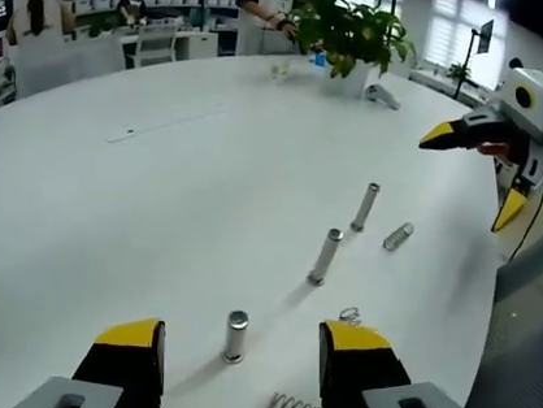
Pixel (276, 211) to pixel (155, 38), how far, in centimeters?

295.3 cm or so.

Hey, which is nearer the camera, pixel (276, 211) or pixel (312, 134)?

Going with pixel (276, 211).

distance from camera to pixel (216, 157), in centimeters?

38.5 cm or so.

